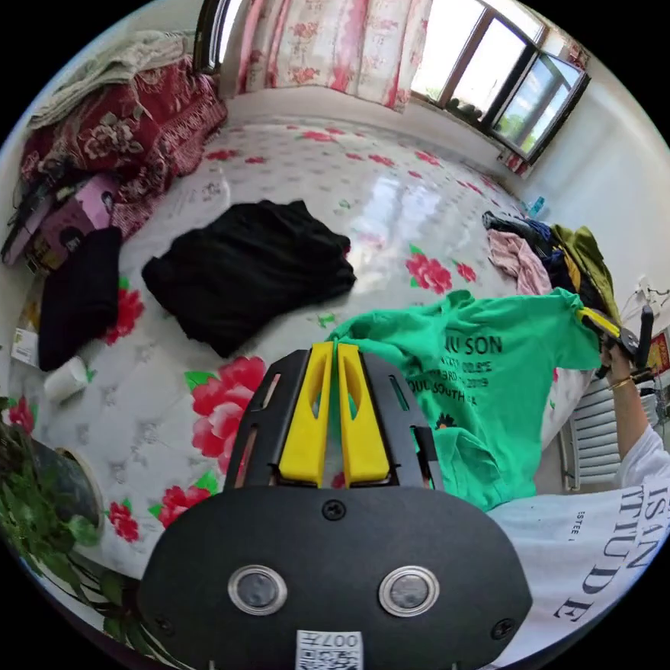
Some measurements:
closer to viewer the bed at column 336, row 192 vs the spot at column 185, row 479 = The spot at column 185, row 479.
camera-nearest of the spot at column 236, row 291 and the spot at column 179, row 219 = The spot at column 236, row 291.
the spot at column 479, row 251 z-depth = 0.721 m.
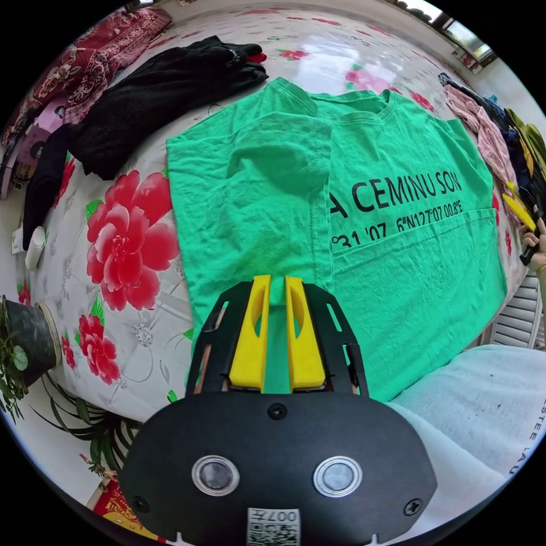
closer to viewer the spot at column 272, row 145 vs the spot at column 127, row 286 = The spot at column 272, row 145.
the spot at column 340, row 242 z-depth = 0.200 m.
